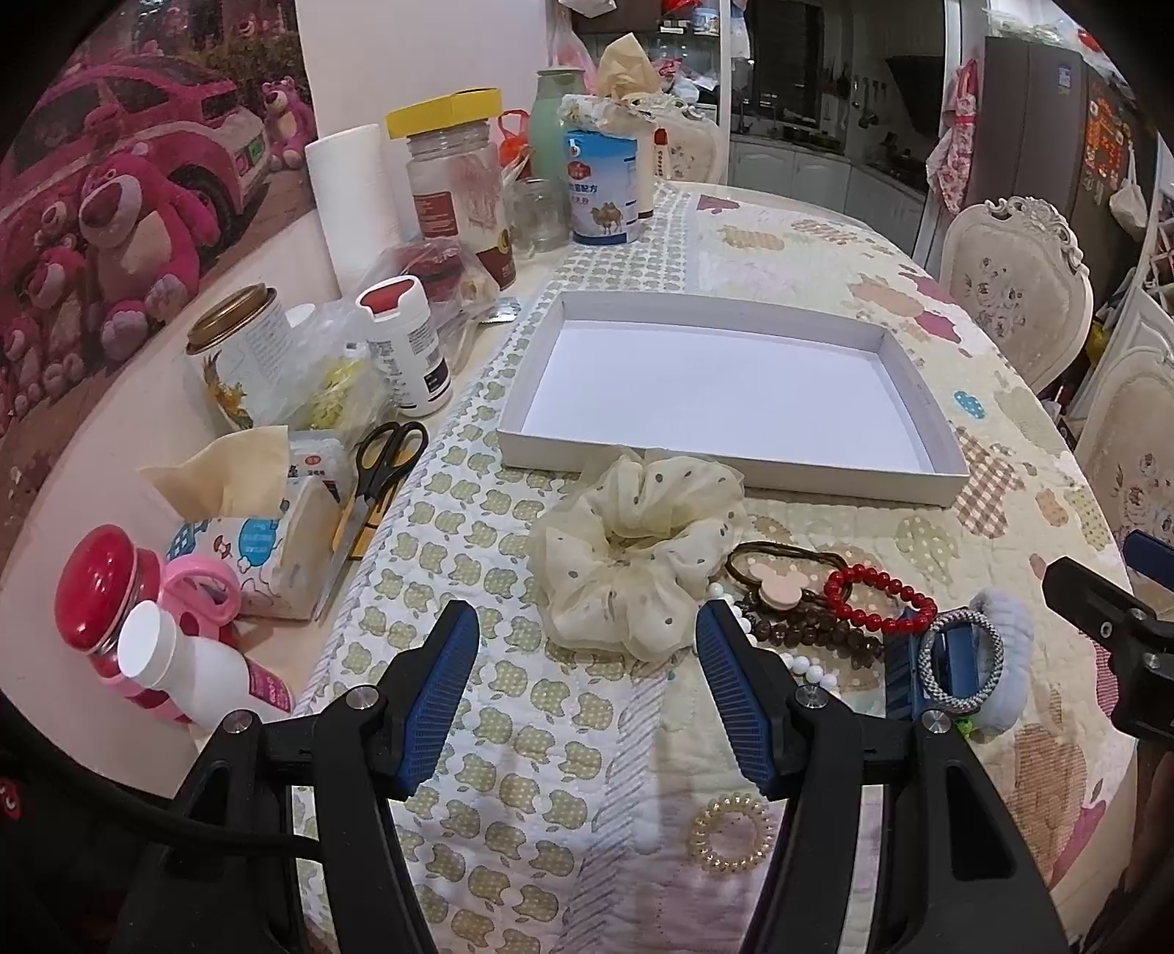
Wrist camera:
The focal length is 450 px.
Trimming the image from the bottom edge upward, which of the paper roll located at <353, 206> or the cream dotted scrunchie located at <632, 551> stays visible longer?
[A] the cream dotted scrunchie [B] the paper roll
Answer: B
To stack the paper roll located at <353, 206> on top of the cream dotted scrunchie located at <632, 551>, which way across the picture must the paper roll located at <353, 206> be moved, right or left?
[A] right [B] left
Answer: A
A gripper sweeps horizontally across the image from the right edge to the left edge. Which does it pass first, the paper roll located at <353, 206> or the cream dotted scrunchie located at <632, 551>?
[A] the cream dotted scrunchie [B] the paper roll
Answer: A
